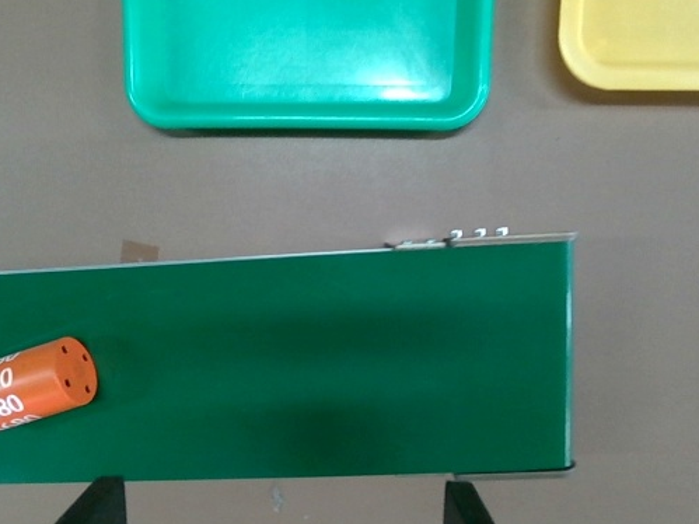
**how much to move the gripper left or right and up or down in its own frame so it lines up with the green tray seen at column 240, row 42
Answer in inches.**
Aligning the claw with the green tray seen at column 240, row 42 in the gripper frame takes 1.9in to the left and 8.5in up.

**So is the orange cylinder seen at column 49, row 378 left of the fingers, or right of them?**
My answer: left.

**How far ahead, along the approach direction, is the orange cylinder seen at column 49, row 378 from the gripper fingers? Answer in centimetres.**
The orange cylinder seen at column 49, row 378: 16.9cm.

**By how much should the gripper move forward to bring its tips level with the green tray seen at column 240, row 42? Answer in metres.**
Looks like 0.255m.

